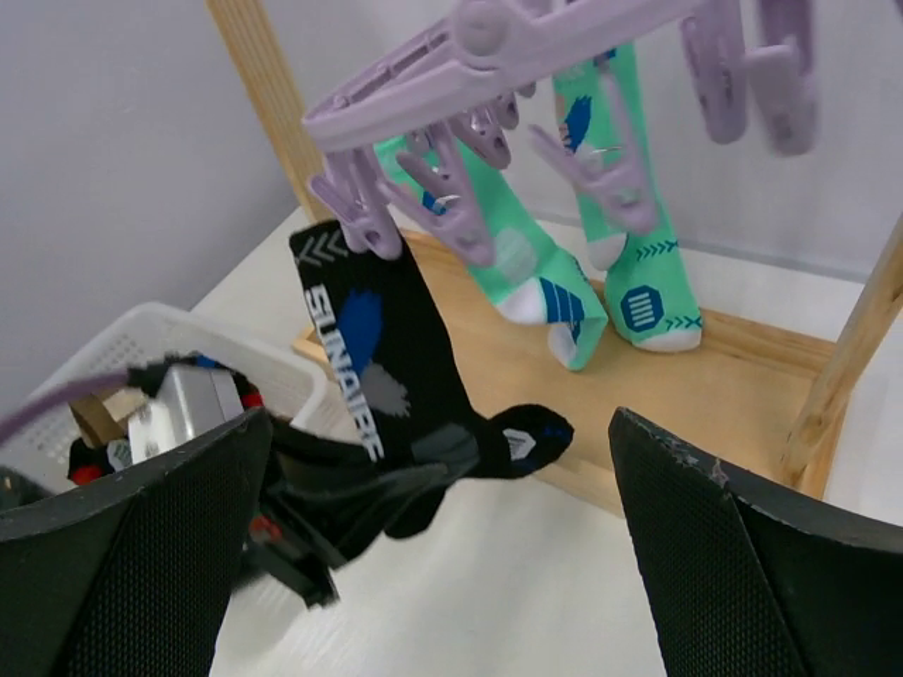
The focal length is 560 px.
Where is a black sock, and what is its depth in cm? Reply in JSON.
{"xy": [374, 313], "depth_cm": 31.7}
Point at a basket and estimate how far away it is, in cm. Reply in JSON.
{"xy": [155, 330], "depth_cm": 71.8}
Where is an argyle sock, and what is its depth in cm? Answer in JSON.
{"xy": [653, 306], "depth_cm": 58.3}
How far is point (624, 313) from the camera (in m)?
0.606
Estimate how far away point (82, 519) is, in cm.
7.5
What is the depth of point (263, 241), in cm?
93.1
